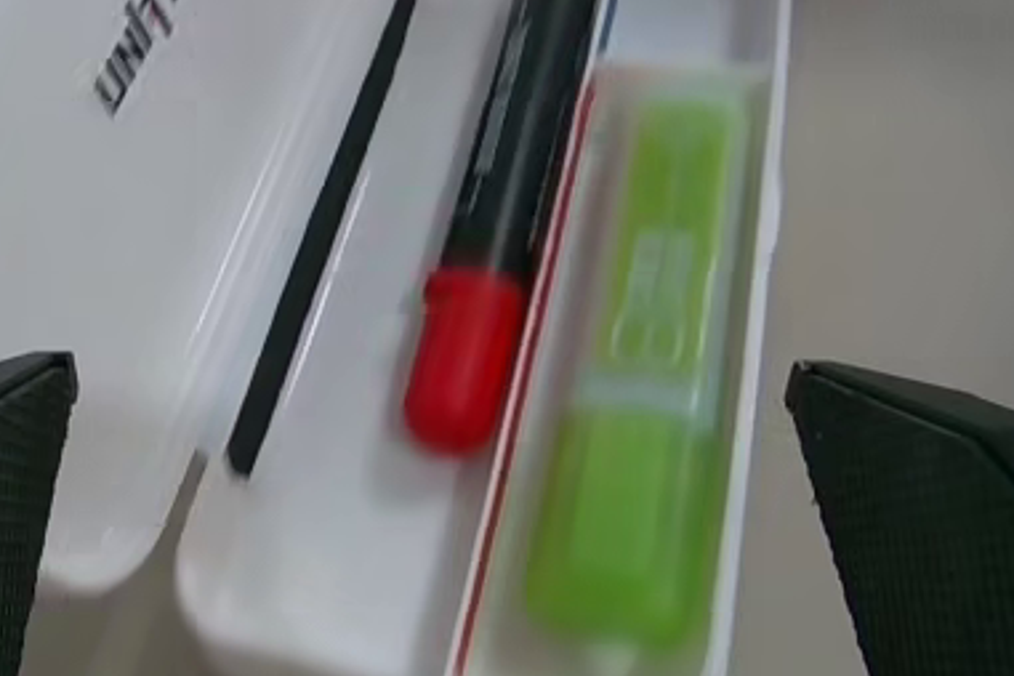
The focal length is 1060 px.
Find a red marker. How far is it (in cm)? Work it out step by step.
Location: (483, 280)
Edge pixels: (460, 191), (545, 212)
Apparent size = √((545 − 460)² + (212 − 191)²) = 88 px
Physical size ≈ 1.7 cm
Depth = focal length × physical size ÷ apparent size = 1060 × 1.7 ÷ 88 = 20.5 cm
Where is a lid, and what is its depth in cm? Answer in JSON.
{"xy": [43, 115], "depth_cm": 17.0}
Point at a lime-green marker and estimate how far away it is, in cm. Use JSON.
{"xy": [637, 488], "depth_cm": 17.0}
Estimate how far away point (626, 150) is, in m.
0.217
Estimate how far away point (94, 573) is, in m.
0.163
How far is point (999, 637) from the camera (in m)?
0.070
